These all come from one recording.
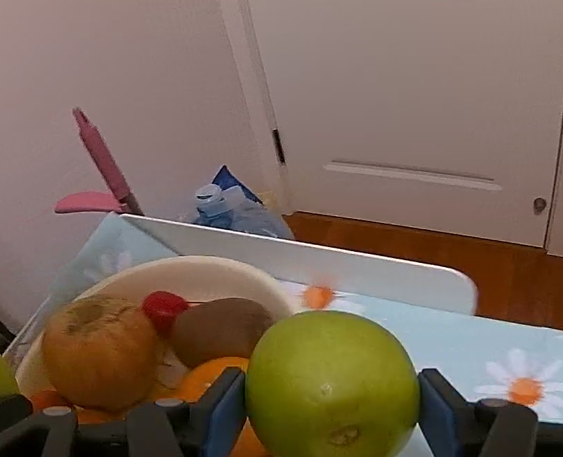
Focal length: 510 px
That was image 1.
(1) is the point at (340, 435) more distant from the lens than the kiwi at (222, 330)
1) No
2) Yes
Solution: 1
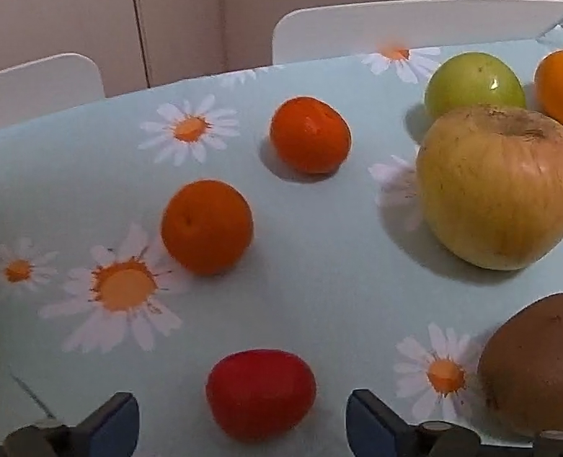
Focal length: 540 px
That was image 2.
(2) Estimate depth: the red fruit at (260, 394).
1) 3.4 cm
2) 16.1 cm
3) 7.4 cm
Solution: 2
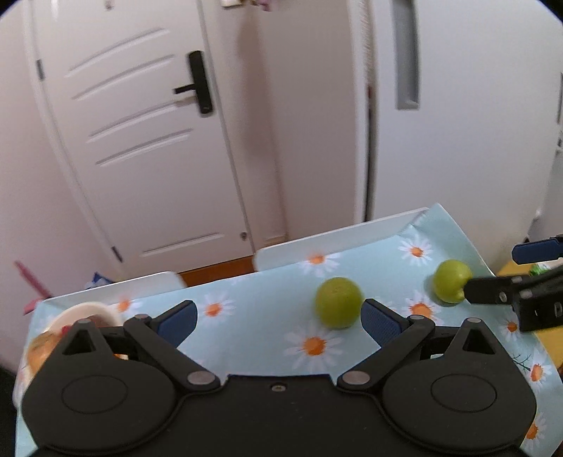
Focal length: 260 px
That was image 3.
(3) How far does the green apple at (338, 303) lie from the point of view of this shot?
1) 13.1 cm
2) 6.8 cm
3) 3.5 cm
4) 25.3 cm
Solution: 4
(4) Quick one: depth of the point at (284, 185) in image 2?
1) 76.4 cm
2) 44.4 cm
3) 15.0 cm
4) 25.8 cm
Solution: 4
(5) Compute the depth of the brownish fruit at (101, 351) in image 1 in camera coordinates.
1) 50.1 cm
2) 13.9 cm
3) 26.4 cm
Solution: 3
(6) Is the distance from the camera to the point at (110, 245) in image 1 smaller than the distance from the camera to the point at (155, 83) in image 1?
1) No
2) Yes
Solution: 2
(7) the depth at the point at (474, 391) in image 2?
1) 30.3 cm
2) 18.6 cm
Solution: 2
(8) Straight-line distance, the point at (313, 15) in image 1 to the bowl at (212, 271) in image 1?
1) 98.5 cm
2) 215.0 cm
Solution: 1
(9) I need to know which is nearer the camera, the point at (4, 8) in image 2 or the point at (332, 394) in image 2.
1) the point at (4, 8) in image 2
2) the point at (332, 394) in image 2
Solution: 2
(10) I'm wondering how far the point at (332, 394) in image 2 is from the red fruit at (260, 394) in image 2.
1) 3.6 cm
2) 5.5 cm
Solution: 1
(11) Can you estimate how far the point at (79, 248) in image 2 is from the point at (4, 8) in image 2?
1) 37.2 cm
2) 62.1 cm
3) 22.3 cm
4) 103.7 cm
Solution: 4
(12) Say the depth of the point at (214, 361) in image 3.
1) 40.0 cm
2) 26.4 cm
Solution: 2
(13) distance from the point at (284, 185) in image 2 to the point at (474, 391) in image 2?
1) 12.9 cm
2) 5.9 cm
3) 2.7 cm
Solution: 1
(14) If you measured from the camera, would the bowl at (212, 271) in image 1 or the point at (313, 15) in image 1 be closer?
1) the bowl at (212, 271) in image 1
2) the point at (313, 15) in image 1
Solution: 1
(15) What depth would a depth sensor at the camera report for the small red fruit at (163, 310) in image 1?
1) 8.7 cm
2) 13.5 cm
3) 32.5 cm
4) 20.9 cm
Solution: 3
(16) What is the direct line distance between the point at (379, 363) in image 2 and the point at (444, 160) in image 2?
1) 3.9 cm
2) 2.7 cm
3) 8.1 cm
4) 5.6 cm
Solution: 3
